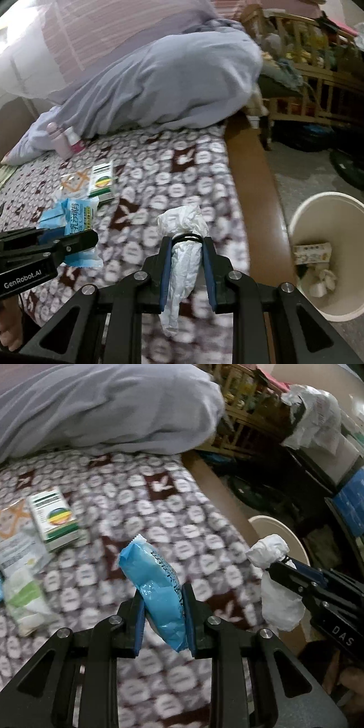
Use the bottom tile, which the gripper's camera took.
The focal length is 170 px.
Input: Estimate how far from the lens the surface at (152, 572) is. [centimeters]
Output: around 10 cm
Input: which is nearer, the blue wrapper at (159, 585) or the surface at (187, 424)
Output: the blue wrapper at (159, 585)
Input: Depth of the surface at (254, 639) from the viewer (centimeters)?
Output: around 7 cm
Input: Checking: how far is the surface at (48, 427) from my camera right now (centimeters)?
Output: around 18 cm
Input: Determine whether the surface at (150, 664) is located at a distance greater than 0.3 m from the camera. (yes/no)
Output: no
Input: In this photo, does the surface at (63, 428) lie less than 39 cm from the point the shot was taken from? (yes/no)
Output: yes
